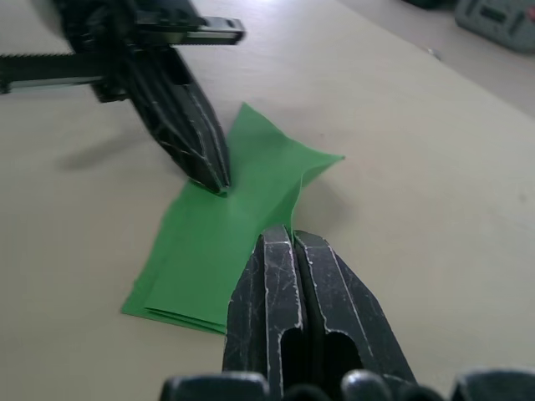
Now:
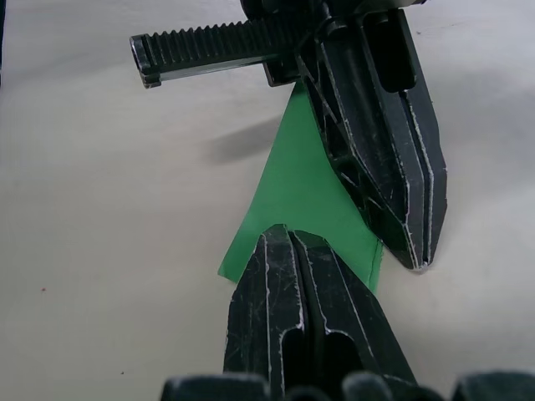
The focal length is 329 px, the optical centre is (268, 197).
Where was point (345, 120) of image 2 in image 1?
moved
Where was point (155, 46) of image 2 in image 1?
moved
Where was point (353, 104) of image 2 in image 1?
moved
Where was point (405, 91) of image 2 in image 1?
moved
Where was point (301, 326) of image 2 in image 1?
on the gripper
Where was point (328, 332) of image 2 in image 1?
on the gripper
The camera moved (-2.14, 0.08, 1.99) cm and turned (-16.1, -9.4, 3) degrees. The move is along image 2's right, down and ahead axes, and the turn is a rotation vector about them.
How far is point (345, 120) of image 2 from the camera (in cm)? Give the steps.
Match in image 1: it moved, so can't triangulate
Depth ≈ 9.4 cm
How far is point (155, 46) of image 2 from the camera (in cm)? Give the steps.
Match in image 1: it moved, so can't triangulate
Depth ≈ 10.4 cm
